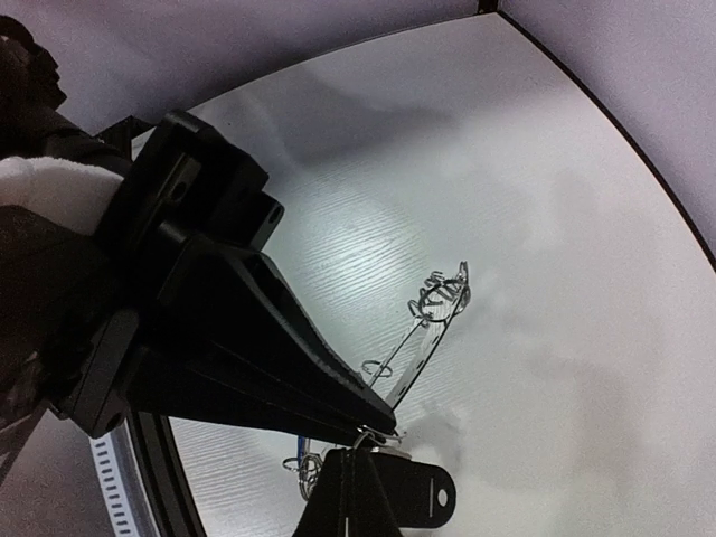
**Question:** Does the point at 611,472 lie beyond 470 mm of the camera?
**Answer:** No

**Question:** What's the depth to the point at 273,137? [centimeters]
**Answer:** About 50 cm

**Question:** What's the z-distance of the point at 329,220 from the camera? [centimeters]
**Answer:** About 44 cm

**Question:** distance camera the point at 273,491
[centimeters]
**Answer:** About 33 cm

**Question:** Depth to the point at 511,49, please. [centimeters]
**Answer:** About 53 cm

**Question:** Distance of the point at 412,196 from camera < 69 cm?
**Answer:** Yes

